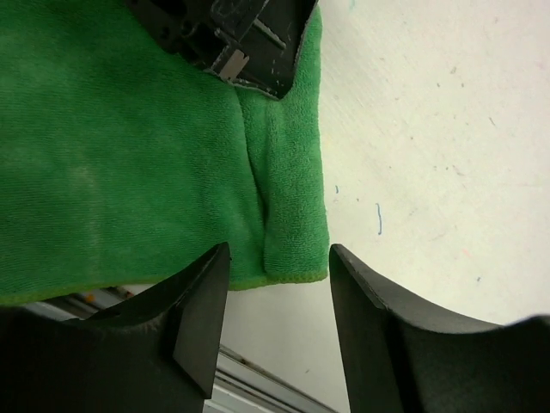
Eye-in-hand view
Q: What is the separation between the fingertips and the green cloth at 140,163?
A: 0.083 metres, roughly.
